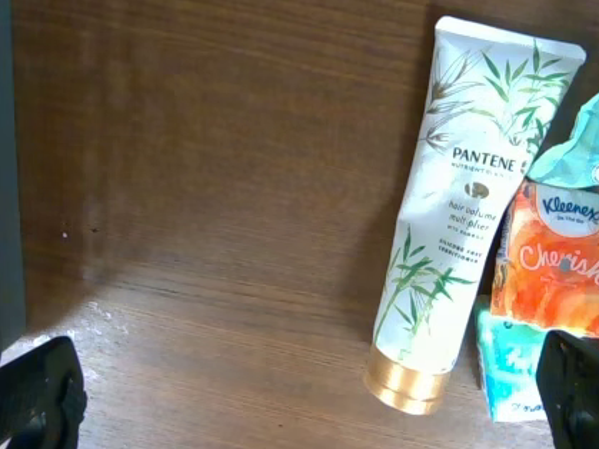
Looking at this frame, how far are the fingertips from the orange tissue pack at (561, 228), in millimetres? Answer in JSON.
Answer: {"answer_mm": 194}
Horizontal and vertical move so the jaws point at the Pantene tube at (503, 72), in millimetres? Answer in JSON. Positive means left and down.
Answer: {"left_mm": -97, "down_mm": -25}
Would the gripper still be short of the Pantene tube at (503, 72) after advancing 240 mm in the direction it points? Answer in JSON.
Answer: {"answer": false}
